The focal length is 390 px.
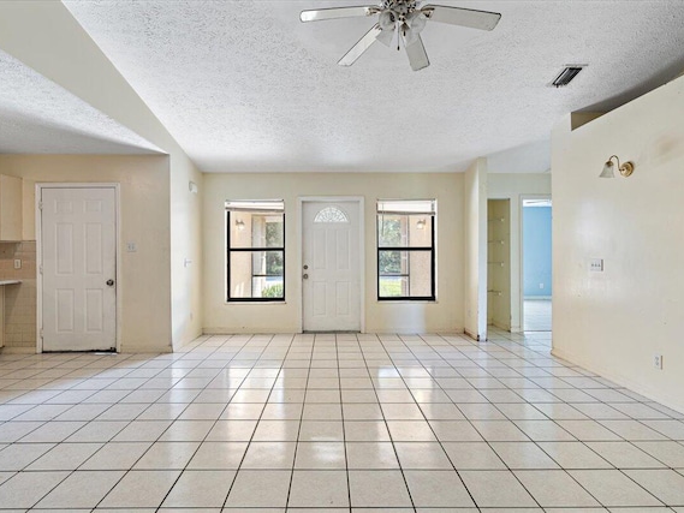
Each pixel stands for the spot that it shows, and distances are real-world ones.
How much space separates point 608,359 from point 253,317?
4.47 meters

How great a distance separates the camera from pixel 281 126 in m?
4.45

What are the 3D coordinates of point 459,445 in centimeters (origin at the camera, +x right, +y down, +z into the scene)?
(73, 117, 247)

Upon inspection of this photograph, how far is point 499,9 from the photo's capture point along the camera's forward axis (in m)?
2.78

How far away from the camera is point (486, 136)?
4751mm

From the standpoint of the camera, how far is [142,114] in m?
3.95

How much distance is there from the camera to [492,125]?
448 cm

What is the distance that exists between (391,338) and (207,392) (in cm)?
300

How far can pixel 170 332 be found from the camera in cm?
478

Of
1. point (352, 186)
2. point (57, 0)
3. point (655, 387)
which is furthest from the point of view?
point (352, 186)

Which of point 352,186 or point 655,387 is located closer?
point 655,387

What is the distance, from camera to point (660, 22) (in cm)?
295

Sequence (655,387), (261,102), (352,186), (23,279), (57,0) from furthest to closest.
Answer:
1. (352,186)
2. (23,279)
3. (261,102)
4. (655,387)
5. (57,0)

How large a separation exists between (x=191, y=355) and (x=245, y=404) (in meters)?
1.87

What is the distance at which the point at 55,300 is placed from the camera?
472 centimetres

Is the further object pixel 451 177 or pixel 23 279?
pixel 451 177

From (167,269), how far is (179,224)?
0.66 m

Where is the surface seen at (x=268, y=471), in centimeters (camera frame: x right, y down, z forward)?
(-41, 118, 215)

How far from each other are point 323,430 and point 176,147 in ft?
12.8

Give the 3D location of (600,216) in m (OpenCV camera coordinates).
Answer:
(2.47, -0.38, 3.83)

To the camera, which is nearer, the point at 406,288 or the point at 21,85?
the point at 21,85

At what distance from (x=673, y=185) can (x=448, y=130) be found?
219 cm

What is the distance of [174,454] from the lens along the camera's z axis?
2.33 meters
